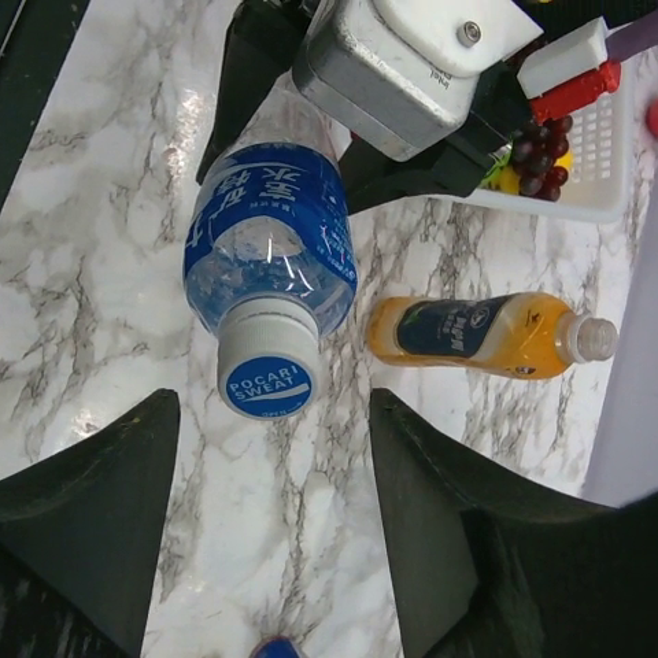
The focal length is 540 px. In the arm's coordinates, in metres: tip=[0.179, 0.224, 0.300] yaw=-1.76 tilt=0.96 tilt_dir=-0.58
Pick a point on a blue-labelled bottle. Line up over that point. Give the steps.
Blue-labelled bottle: at (270, 277)
Spot straight below the gripper: (263, 400)
Offset right in the picture ≈ 0.009 m
Offset up in the picture ≈ 0.037 m
Picture right, in the arm's axes = (cos(yaw), sin(yaw)) = (cos(-1.76), sin(-1.76)) = (-0.188, -0.982)
Picture up, in the arm's axes = (-sin(yaw), cos(yaw)) = (0.982, -0.188)
Move = offset right × picture right + offset up × picture up = 0.009 × (-0.188, -0.982) + 0.037 × (0.982, -0.188) = (0.035, -0.016) m
Goal = tip + move = (0.179, 0.224) + (0.035, -0.016) = (0.214, 0.208) m
Length of the move = √(0.035² + (-0.016)²) = 0.038 m
Lined up to begin with (within 0.02 m)? 0.038 ≥ 0.02, so no
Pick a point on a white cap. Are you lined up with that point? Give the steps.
White cap: at (267, 336)
Spot straight below the gripper: (263, 400)
Offset right in the picture ≈ 0.000 m
Offset up in the picture ≈ 0.018 m
Picture right, in the arm's axes = (cos(yaw), sin(yaw)) = (cos(-1.76), sin(-1.76)) = (-0.188, -0.982)
Picture up, in the arm's axes = (-sin(yaw), cos(yaw)) = (0.982, -0.188)
Move = offset right × picture right + offset up × picture up = 0.000 × (-0.188, -0.982) + 0.018 × (0.982, -0.188) = (0.018, -0.003) m
Goal = tip + move = (0.179, 0.224) + (0.018, -0.003) = (0.197, 0.221) m
Length of the move = √(0.018² + (-0.003)²) = 0.018 m
Lined up (within 0.02 m)? 0.018 < 0.02, so yes
